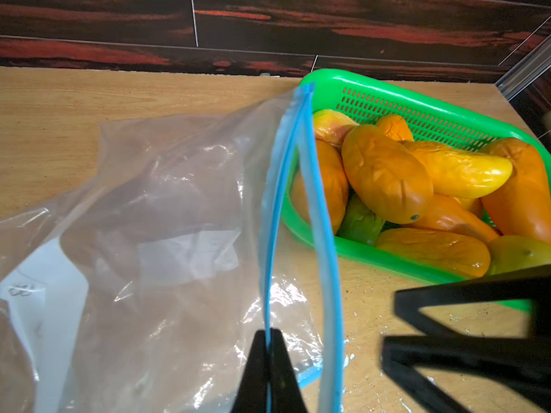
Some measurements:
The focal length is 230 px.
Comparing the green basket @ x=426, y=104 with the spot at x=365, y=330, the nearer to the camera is the spot at x=365, y=330.
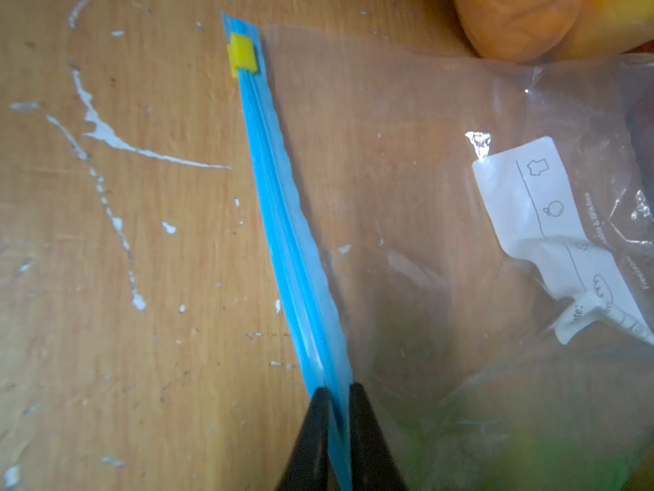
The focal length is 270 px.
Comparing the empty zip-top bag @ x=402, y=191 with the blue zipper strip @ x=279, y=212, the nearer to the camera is the blue zipper strip.
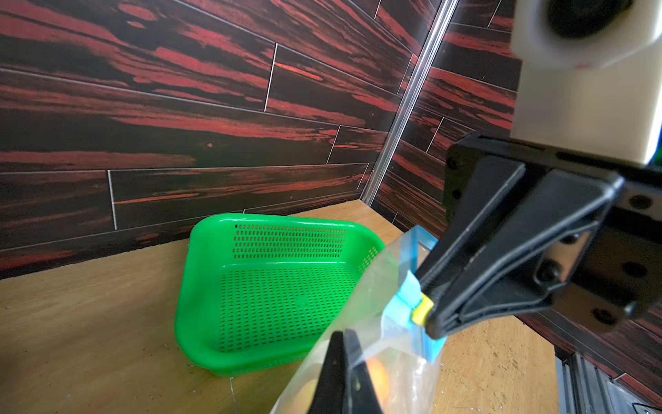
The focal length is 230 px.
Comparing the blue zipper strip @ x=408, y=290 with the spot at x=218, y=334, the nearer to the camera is the blue zipper strip @ x=408, y=290.
